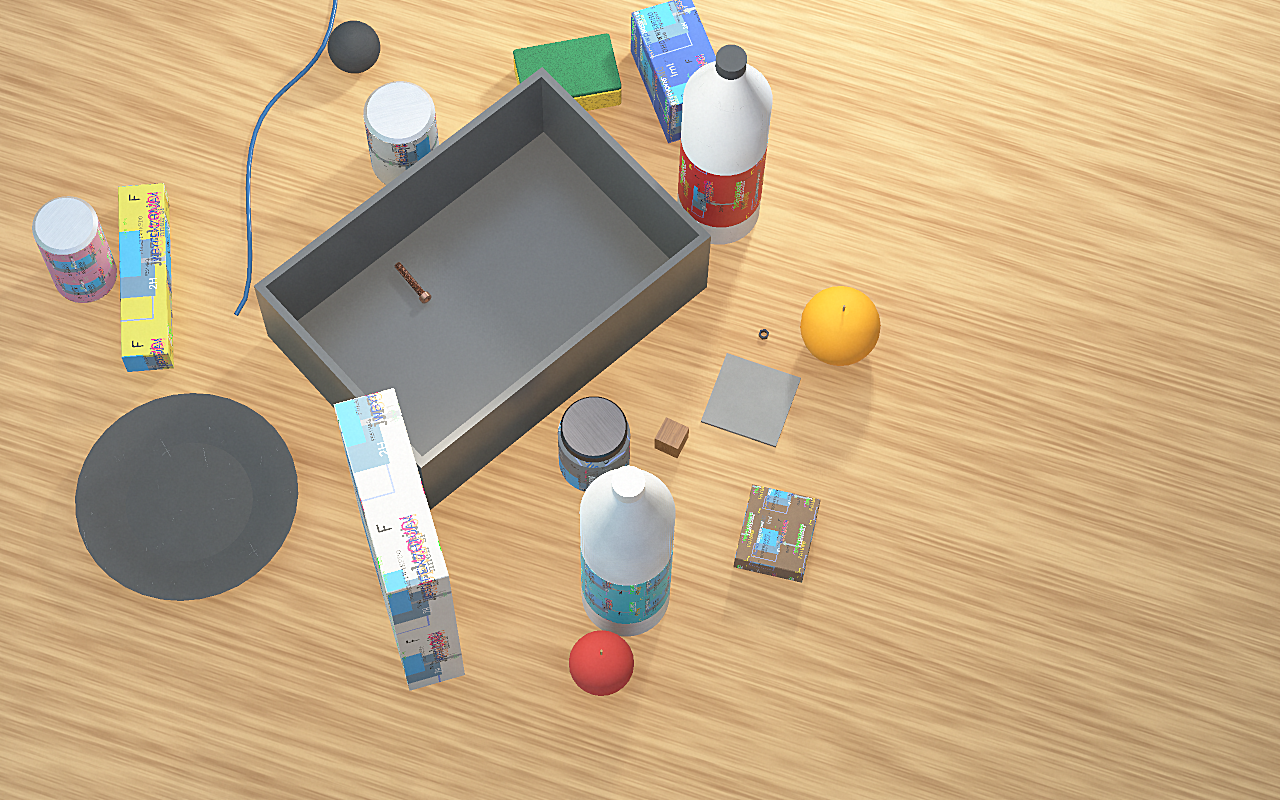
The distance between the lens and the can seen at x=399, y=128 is 271 cm.
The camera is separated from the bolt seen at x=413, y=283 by 275 cm.
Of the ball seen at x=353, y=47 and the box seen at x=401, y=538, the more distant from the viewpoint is the ball.
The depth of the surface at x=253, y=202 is 280 cm.
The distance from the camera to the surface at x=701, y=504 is 267 cm.
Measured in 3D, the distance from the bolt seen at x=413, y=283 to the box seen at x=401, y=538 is 48 cm.
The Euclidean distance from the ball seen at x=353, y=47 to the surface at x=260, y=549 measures 56 cm.
